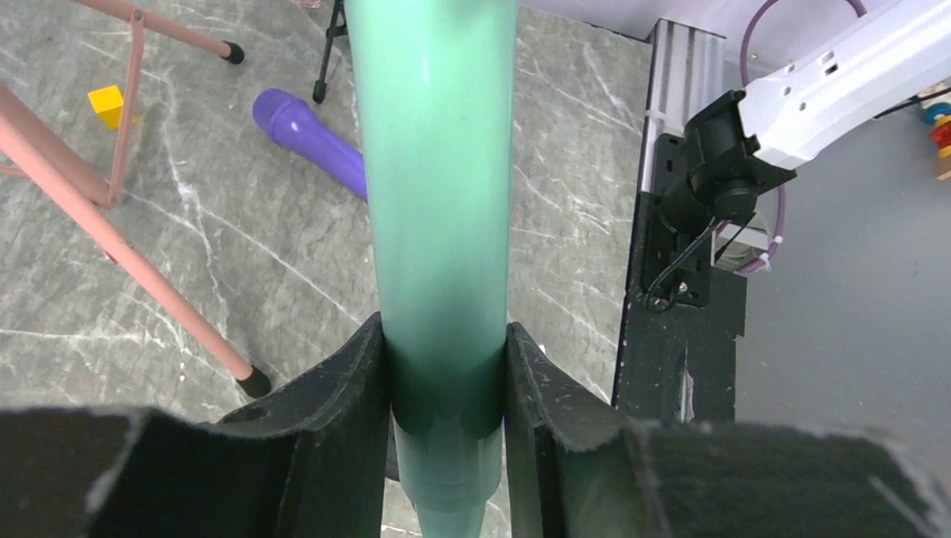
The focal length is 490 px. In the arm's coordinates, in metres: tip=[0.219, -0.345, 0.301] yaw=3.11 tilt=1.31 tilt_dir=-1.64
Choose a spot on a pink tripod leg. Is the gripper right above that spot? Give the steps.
Pink tripod leg: at (25, 150)
Where the gripper would land: (454, 328)
Gap right in the picture: about -0.217 m
Gap up in the picture: about 0.111 m
Picture right, in the arm's axes = (cos(yaw), sin(yaw)) = (cos(3.11), sin(3.11)) = (-1.000, 0.032)
Picture up, in the arm's axes = (-sin(yaw), cos(yaw)) = (-0.032, -1.000)
Move = gap right * picture right + gap up * picture up = -0.217 * (-1.000, 0.032) + 0.111 * (-0.032, -1.000) = (0.213, -0.118) m
Goal = tip + move = (0.219, -0.345) + (0.213, -0.118) = (0.432, -0.463) m
Distance to move = sqrt(0.213^2 + (-0.118)^2) = 0.244 m
Lined up (within 0.02 m)? 0.244 >= 0.02, so no
